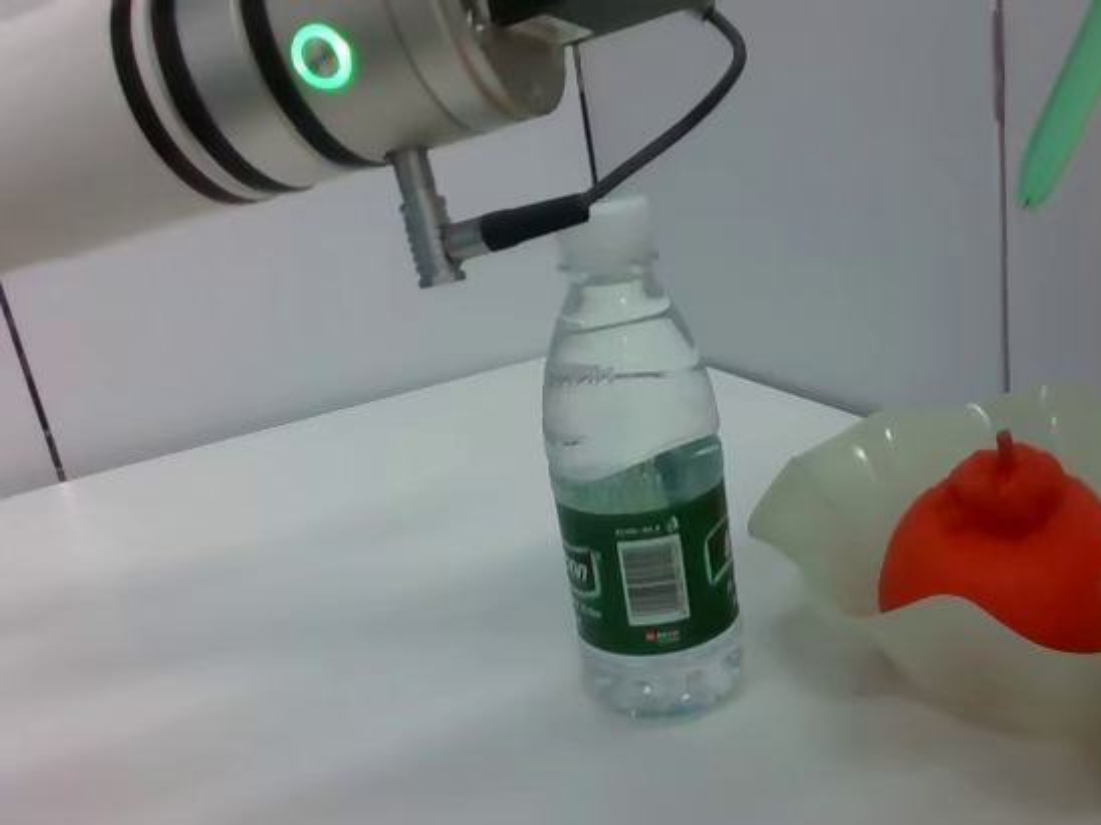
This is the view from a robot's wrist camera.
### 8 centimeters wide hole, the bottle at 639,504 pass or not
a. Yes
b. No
a

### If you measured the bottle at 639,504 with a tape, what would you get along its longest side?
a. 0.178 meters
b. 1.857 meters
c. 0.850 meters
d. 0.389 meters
a

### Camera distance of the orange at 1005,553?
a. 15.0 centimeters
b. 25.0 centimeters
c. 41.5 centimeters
c

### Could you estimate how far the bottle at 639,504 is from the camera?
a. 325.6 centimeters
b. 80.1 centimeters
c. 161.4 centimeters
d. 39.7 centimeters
d

